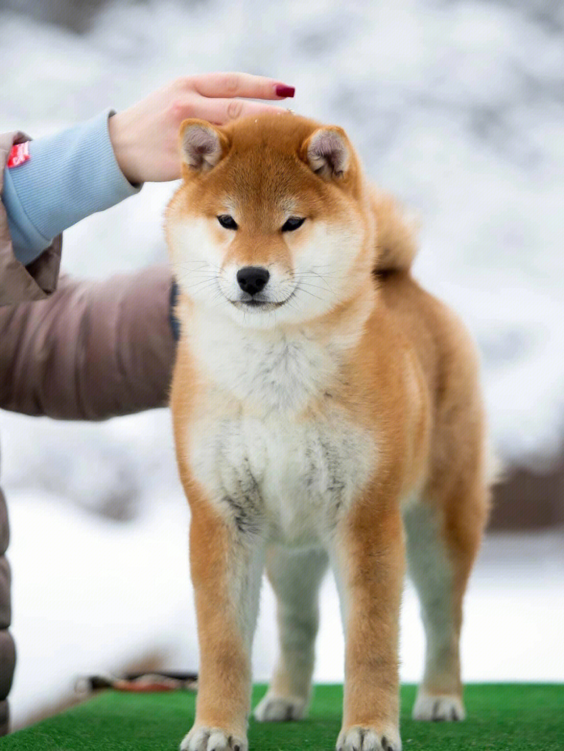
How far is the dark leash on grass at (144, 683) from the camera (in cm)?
356.4
